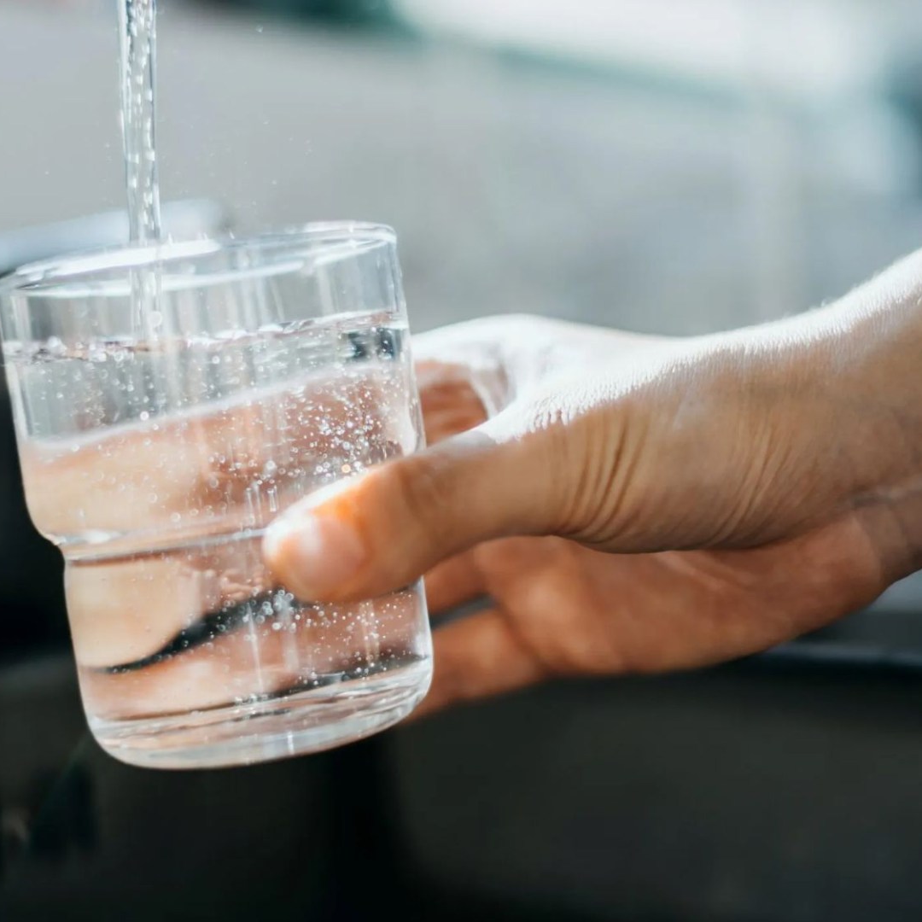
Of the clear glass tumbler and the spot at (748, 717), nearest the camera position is the clear glass tumbler.
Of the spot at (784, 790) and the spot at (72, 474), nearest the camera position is the spot at (72, 474).
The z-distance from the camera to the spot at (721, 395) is 45.3 cm.
